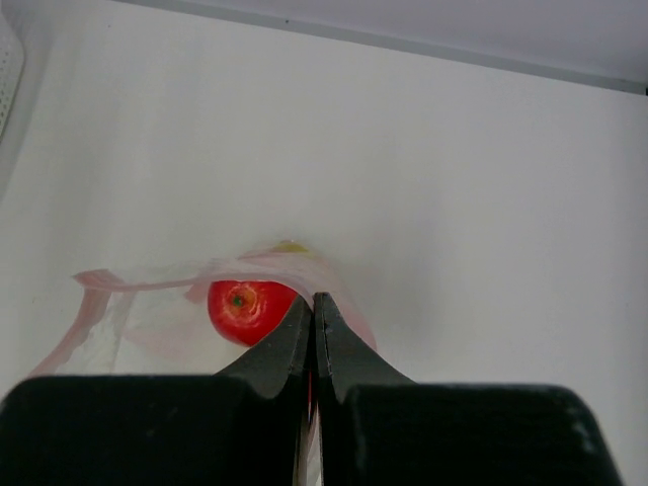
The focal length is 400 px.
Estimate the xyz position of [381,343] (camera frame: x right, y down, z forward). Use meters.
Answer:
(0.066, 0.112, 0.455)

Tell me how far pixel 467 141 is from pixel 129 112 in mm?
448

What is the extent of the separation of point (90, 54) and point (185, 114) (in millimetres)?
164

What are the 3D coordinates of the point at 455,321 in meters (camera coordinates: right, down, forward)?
(0.155, 0.088, 0.466)

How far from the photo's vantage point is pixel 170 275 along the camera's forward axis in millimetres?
461

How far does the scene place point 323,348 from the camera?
0.304ft

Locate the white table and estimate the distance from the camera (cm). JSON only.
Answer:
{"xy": [486, 203], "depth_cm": 50.8}

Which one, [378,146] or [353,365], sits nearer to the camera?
[353,365]

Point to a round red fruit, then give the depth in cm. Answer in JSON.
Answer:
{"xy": [243, 304], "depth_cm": 32.5}

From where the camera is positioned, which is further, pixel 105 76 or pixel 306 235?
pixel 105 76

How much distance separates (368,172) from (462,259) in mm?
160

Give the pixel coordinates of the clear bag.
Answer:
(132, 304)

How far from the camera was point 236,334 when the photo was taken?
327 millimetres

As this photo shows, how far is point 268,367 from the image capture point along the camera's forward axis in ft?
0.263

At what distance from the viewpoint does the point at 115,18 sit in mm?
551

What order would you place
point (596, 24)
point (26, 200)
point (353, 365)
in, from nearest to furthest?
point (353, 365), point (26, 200), point (596, 24)

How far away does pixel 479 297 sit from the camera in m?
0.476

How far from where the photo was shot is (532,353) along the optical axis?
462mm

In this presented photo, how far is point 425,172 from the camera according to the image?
51.4cm

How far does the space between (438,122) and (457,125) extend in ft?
0.083
